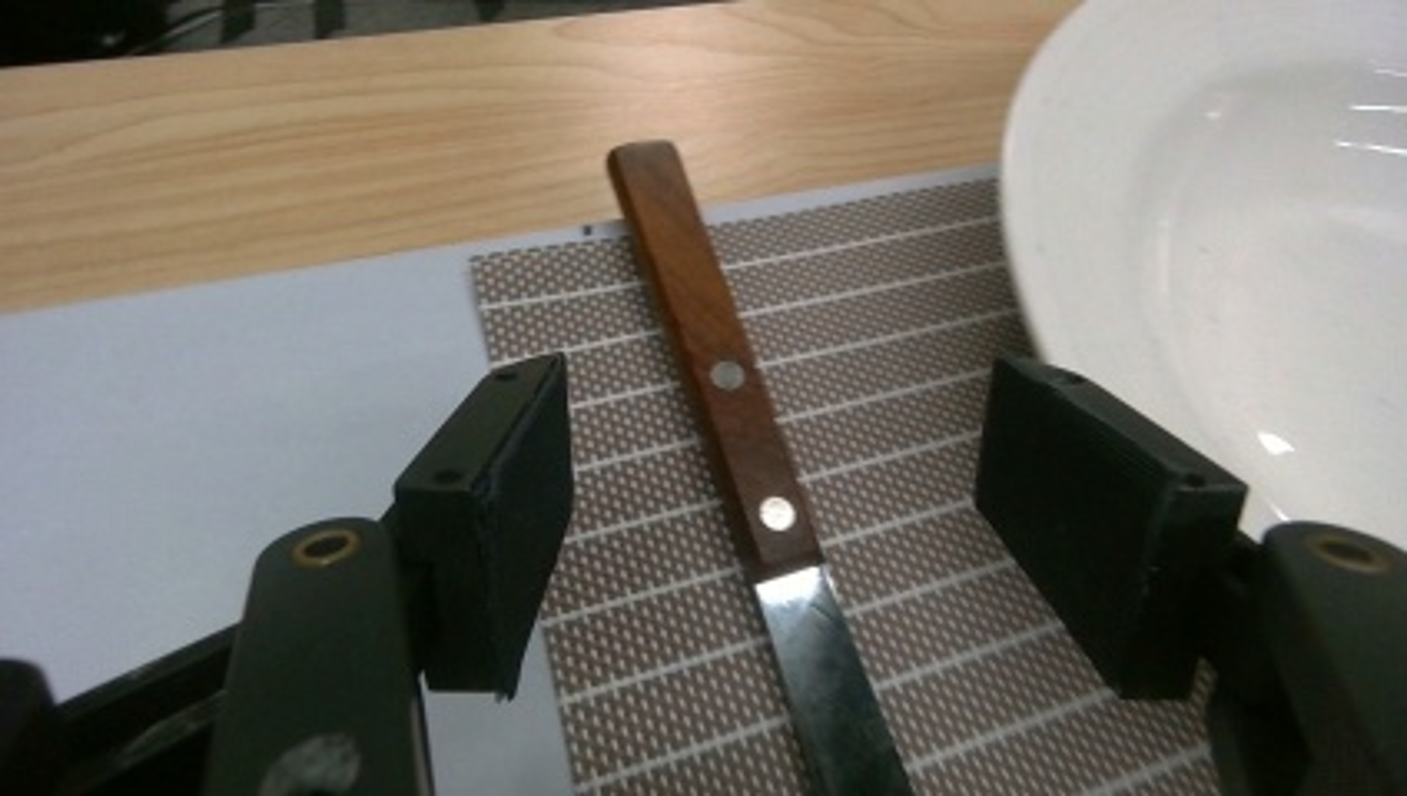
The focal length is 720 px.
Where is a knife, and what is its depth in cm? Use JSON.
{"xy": [837, 721], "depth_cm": 11.6}
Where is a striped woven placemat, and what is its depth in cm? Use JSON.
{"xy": [867, 266], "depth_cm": 16.3}
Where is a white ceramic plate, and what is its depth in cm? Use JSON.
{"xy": [1202, 157], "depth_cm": 16.6}
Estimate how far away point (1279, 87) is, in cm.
17.2
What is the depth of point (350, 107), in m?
0.20
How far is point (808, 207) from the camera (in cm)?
17.0
